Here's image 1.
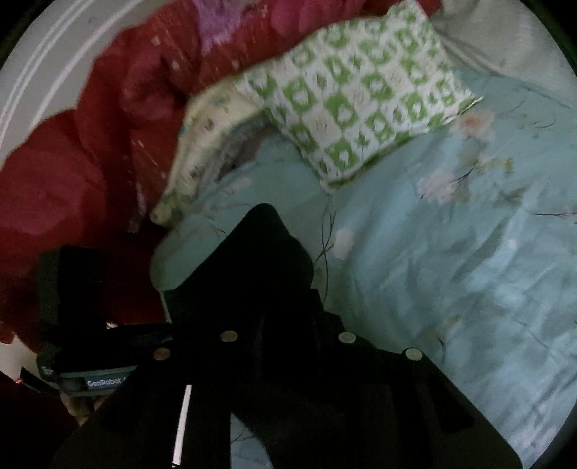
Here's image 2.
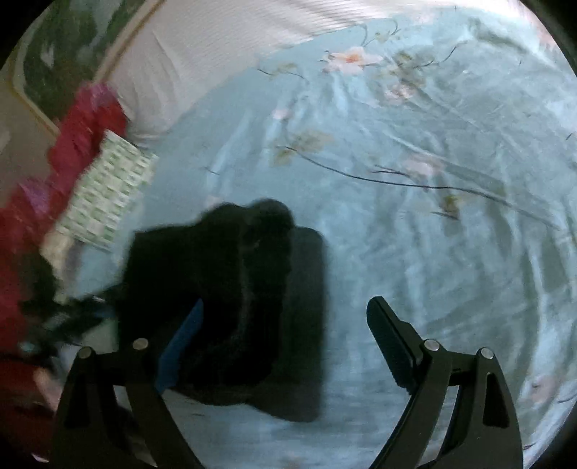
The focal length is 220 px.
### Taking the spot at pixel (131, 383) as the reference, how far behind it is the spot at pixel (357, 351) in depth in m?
0.069

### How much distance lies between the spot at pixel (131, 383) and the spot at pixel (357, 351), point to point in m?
0.115

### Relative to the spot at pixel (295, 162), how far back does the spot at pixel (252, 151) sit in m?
0.068

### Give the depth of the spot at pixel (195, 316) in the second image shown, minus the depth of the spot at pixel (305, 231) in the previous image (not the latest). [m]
-0.183

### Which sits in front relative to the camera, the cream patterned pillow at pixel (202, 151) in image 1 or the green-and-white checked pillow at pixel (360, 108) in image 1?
green-and-white checked pillow

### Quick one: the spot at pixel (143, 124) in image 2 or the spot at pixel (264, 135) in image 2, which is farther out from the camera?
spot at pixel (143, 124) in image 2

